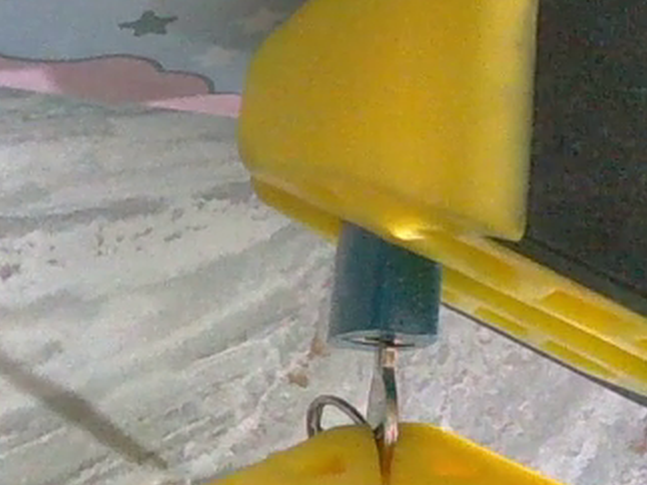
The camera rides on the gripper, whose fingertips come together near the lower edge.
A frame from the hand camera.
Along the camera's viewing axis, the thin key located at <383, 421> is 8.7 centimetres out.
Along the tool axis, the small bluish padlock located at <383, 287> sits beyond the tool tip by 0.7 centimetres.
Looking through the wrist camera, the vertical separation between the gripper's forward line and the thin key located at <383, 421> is 1.0 centimetres up.
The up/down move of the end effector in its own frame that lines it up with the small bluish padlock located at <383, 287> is 2.1 centimetres up.
